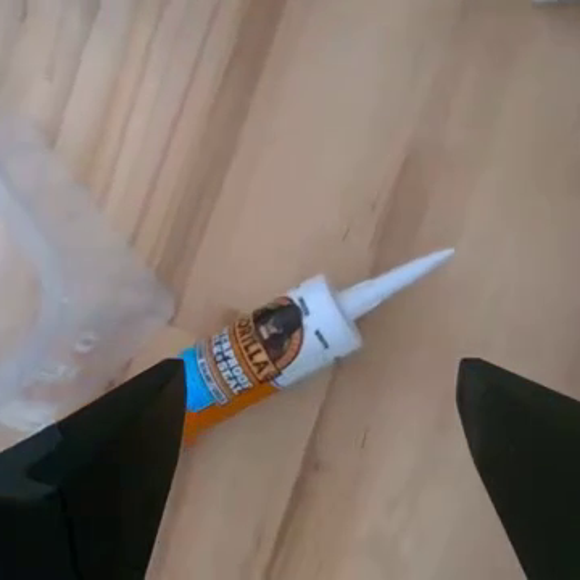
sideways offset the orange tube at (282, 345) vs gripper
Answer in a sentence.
Laterally, the orange tube at (282, 345) lies away from the gripper tips by 0.008 metres to the left.

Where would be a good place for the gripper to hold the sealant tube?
Around its cylindrical body

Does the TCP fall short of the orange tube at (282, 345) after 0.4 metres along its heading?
No

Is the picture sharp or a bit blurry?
It is a bit soft and blurry, so the smaller print is hard to read.

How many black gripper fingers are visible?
Two

